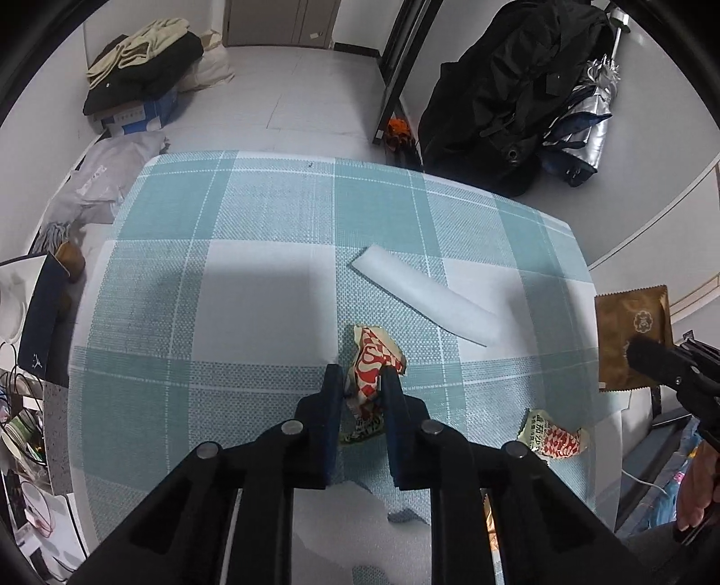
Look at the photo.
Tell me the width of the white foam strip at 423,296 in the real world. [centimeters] I'd put it at 2.2 cm.
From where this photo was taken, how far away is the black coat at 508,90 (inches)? I'd estimate 9.1 in.
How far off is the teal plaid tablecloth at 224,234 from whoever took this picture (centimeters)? The teal plaid tablecloth at 224,234 sits about 14.3 cm away.
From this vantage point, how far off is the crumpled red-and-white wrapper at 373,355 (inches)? I'd say 4.6 in.
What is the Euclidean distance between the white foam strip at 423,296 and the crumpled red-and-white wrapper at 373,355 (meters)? Close to 0.055 m.
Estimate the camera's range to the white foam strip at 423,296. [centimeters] It's about 15.4 cm away.
